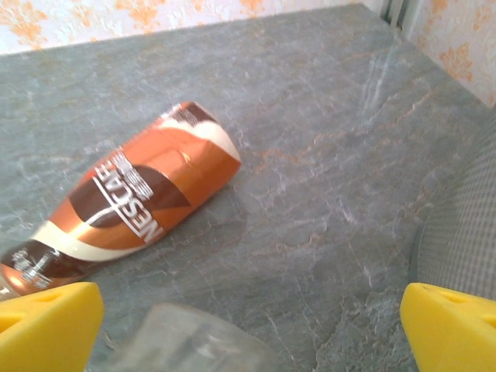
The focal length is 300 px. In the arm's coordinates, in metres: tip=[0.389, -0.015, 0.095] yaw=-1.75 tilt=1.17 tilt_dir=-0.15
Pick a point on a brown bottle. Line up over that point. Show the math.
Brown bottle: at (132, 205)
Spot straight below the gripper: (263, 354)
Gap right in the image ≈ -0.065 m
Gap up in the image ≈ 0.059 m
Image right, in the arm's axes = (cos(yaw), sin(yaw)) = (cos(-1.75), sin(-1.75)) = (-0.178, -0.984)
Image up, in the arm's axes = (-sin(yaw), cos(yaw)) = (0.984, -0.178)
Move = gap right × image right + gap up × image up = -0.065 × (-0.178, -0.984) + 0.059 × (0.984, -0.178) = (0.070, 0.053) m
New position = tip + move = (0.389, -0.015) + (0.070, 0.053) = (0.459, 0.038) m
Length of the move = √(0.070² + 0.053²) = 0.088 m
Lined up before the move (within 0.02 m)? 0.088 ≥ 0.02, so no
